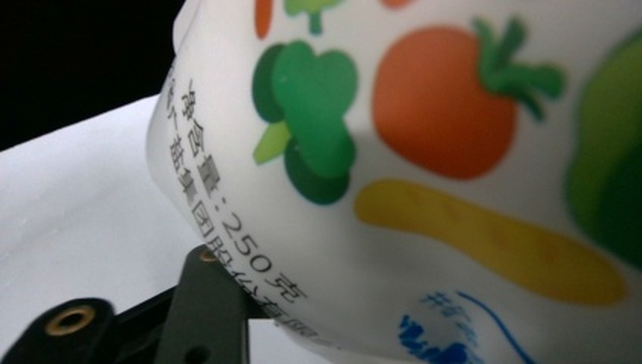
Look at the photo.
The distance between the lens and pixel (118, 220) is 201 mm.
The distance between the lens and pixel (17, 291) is 170 mm.
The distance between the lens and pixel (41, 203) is 223 mm.
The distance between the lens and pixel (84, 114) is 336 mm.
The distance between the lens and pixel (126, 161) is 251 mm.
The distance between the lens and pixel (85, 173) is 245 mm.
